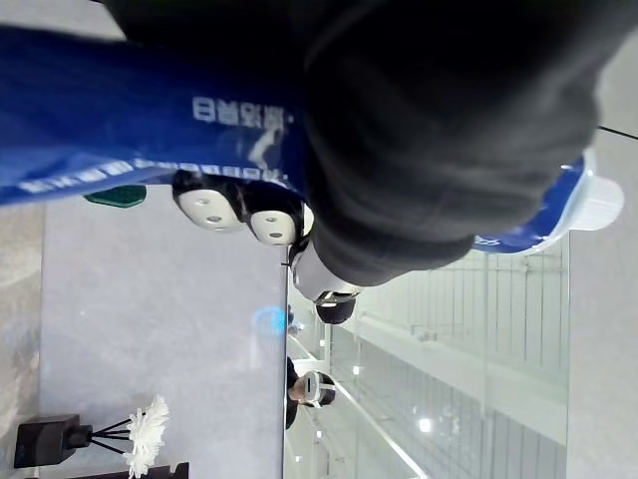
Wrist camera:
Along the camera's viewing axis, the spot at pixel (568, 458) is sixty-three centimetres out.
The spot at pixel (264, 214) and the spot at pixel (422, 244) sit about five centimetres from each other.
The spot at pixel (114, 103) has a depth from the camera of six centimetres.
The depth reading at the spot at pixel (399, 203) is seven centimetres.
